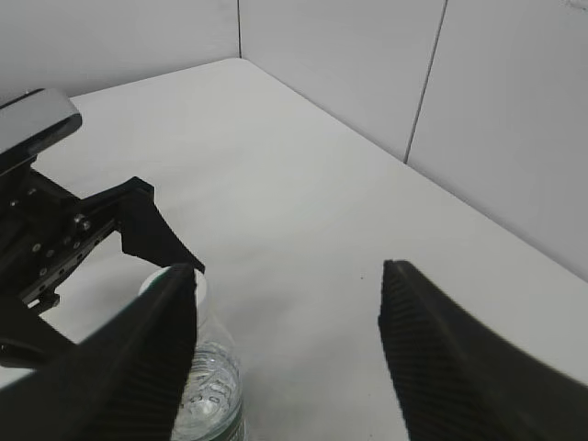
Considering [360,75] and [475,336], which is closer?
[475,336]

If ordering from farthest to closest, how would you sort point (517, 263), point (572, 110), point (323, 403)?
point (517, 263) > point (572, 110) > point (323, 403)

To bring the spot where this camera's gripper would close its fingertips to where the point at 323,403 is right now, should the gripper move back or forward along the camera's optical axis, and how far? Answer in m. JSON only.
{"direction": "forward", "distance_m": 0.229}

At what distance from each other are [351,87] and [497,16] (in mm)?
258

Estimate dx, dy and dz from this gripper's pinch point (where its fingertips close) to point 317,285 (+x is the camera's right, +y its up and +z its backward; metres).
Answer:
(0.022, -0.056, -0.327)

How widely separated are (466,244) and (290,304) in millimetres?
217

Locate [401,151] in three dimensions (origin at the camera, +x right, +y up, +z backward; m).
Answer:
(0.151, 0.076, -0.651)

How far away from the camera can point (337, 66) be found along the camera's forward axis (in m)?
0.703

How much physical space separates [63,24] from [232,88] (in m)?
0.281

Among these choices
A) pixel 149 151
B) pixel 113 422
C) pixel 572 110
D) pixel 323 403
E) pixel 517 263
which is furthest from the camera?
pixel 149 151

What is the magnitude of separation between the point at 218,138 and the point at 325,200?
21.1cm

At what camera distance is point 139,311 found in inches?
3.60

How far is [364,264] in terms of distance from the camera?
1.562ft

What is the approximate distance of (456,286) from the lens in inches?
17.95

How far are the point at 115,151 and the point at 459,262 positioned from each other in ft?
1.547

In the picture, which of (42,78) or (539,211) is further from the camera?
(42,78)

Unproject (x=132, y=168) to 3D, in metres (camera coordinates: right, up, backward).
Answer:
(-0.217, 0.047, -0.601)

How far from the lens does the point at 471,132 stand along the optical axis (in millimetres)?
541

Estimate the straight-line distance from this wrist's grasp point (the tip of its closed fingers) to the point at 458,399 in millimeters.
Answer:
55

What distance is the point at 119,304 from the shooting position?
0.425 m

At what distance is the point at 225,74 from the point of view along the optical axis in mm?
854

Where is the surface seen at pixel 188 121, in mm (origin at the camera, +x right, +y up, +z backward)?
(-168, 129, -708)

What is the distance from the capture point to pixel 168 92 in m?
0.786

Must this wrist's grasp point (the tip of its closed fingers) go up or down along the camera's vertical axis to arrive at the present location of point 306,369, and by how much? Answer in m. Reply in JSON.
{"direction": "down", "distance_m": 0.111}

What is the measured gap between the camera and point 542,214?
1.631ft

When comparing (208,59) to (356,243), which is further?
(208,59)

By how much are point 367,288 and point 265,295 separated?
4.00 inches
